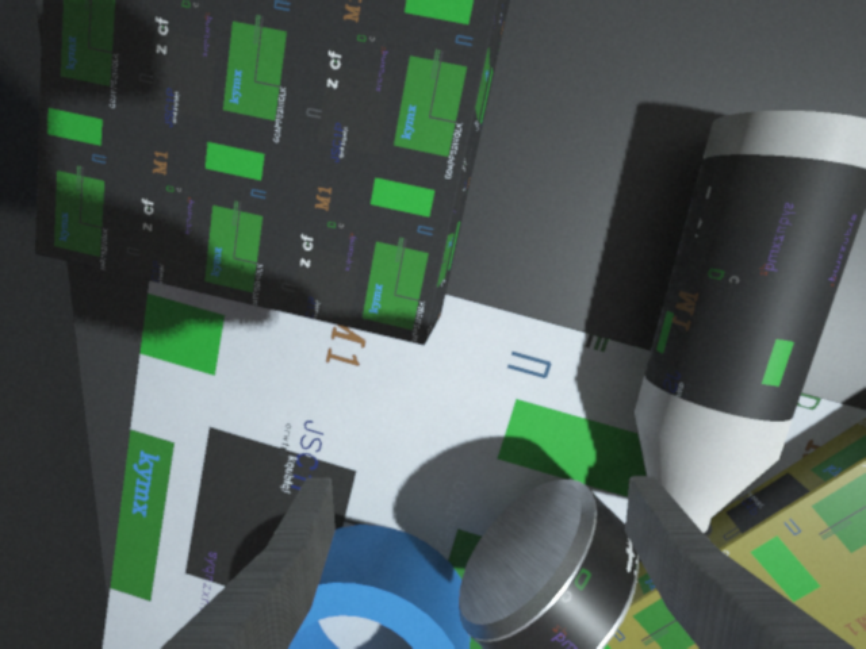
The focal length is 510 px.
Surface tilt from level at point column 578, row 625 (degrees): 17 degrees
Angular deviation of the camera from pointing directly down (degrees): 14 degrees
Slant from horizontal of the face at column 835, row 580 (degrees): 0 degrees
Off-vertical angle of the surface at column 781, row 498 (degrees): 0 degrees
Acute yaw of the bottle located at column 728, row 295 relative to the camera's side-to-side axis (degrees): 81 degrees
